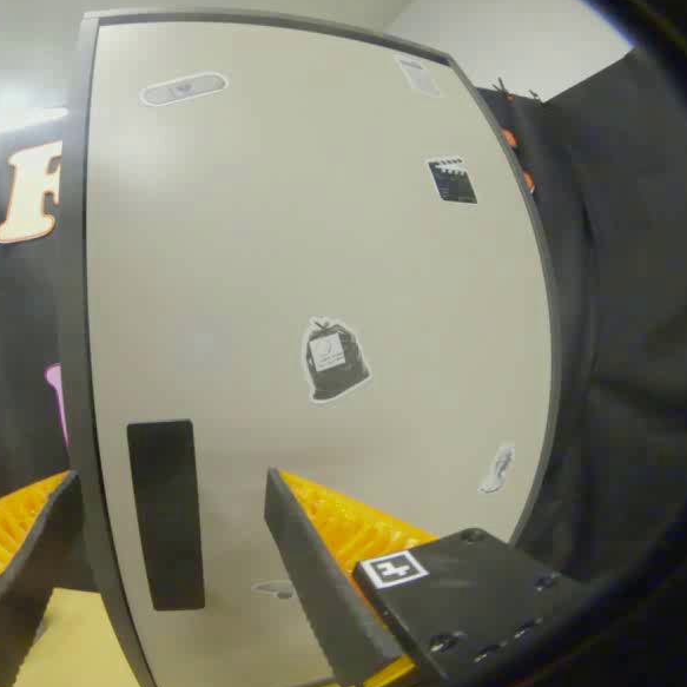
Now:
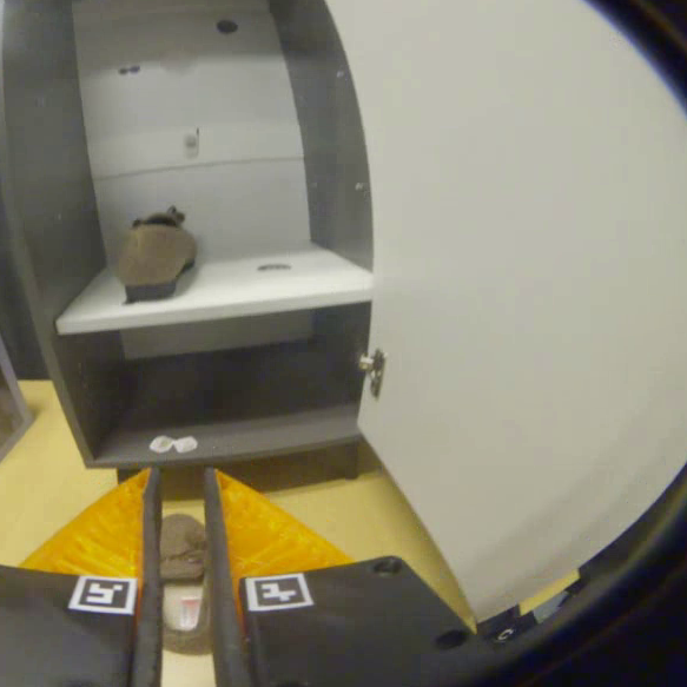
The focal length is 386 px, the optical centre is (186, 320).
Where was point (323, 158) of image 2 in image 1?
hidden
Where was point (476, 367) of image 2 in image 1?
out of view
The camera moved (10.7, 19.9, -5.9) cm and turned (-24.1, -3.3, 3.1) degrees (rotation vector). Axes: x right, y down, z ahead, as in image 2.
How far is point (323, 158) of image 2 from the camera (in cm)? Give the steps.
Same point in image 1: hidden, so can't triangulate
Depth ~ 47.9 cm
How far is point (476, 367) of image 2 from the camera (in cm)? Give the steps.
Same point in image 1: out of view, so can't triangulate
Depth ~ 22.3 cm
